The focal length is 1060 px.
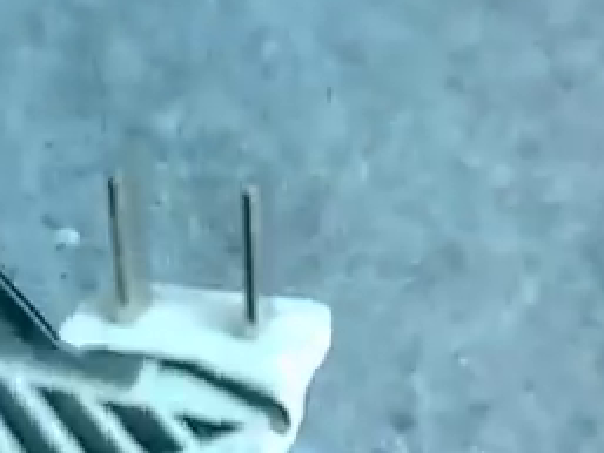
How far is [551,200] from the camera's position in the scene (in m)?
0.188

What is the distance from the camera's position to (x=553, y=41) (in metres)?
0.184

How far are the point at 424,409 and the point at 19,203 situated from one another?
81 millimetres

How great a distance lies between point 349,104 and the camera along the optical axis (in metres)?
0.184

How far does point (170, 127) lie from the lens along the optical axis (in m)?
0.183

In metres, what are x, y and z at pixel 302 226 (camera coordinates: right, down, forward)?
(0.000, 0.000, 0.186)

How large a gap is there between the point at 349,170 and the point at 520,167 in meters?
0.030

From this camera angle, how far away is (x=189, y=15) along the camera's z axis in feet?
0.593

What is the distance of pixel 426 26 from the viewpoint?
18.3 centimetres

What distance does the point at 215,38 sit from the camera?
0.596 feet

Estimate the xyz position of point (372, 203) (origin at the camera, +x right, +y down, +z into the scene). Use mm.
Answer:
(12, -4, 187)

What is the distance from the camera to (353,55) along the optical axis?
18.3cm

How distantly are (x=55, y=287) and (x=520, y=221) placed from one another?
8.3 centimetres

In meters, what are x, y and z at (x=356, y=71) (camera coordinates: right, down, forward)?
(0.009, -0.026, 0.183)

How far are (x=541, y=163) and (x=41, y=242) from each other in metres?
0.088

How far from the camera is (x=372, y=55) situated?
0.183 meters

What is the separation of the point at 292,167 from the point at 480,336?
46 millimetres

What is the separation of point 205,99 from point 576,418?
89 millimetres
